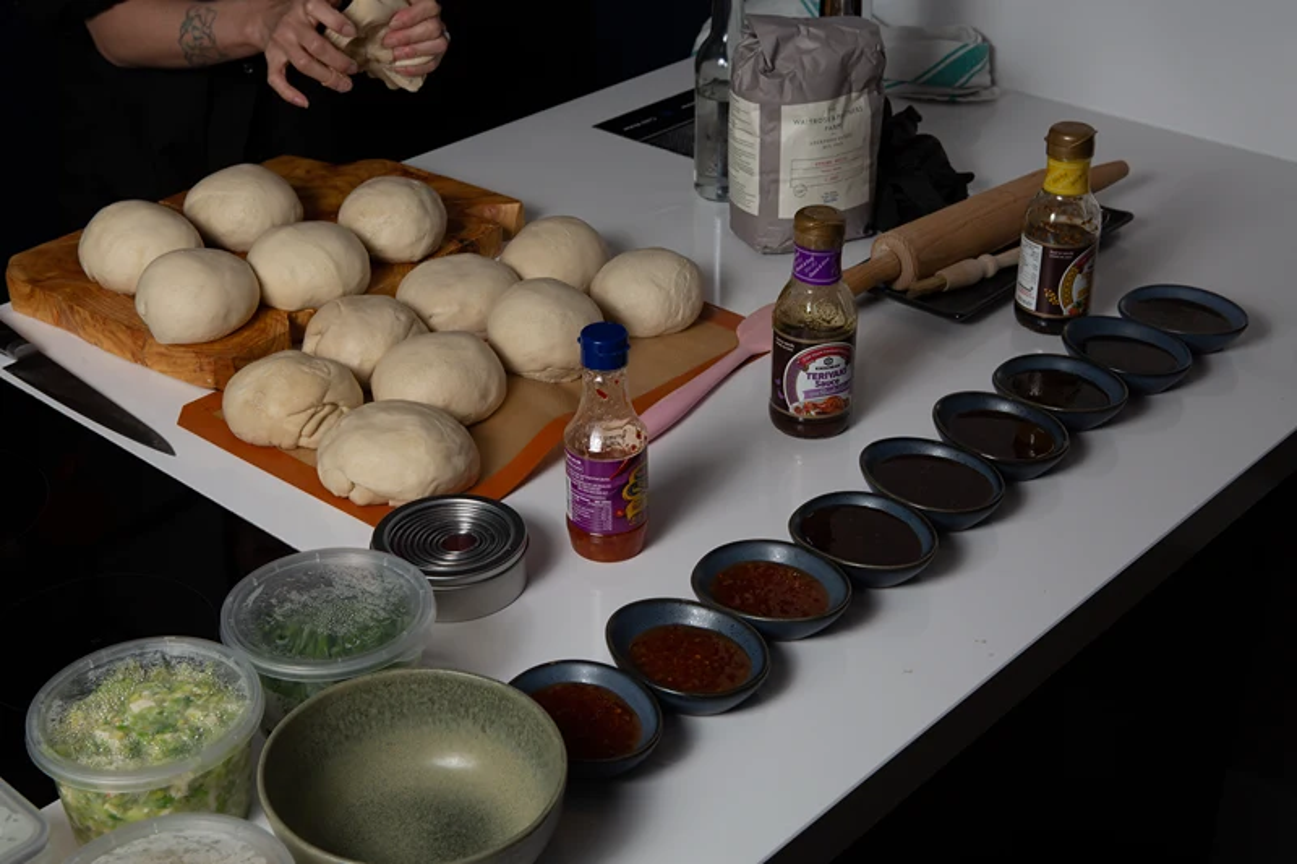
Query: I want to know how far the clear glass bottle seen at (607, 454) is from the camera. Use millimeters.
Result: 1478 millimeters or so.
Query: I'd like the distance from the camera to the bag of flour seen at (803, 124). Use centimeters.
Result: Approximately 184.3 centimeters.
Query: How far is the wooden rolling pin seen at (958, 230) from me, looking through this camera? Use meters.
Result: Approximately 1.830 meters.
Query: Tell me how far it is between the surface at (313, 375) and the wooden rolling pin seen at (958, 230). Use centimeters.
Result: 57.8 centimeters or so.
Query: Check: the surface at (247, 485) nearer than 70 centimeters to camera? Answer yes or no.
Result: No.
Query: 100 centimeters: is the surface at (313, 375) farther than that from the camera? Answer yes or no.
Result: Yes.
